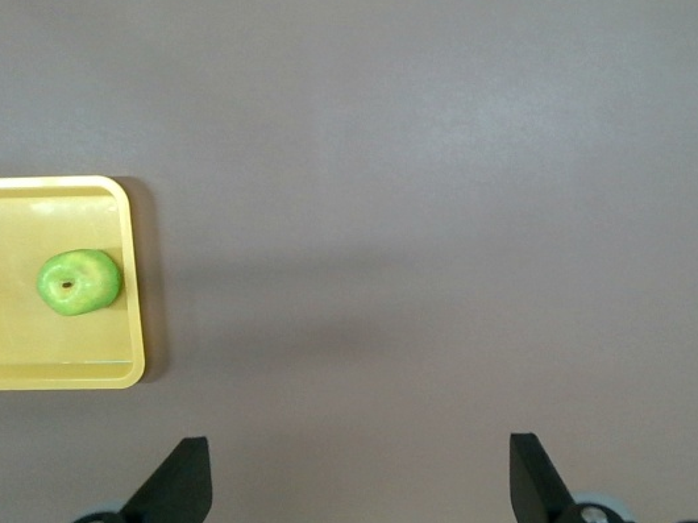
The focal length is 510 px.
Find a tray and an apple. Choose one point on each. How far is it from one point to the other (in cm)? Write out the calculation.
Tray: at (26, 220), depth ≈ 63.0 cm
Apple: at (79, 282), depth ≈ 57.4 cm
Gap in the image plane ≈ 12.6 cm
Depth gap = 63.0 - 57.4 = 5.6 cm
Distance = sqrt(gap in the image plane^2 + depth gap^2) = sqrt(12.6^2 + 5.6^2) = 13.8 cm
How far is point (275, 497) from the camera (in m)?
0.68
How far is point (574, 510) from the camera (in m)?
0.11
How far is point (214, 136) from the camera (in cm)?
61.0
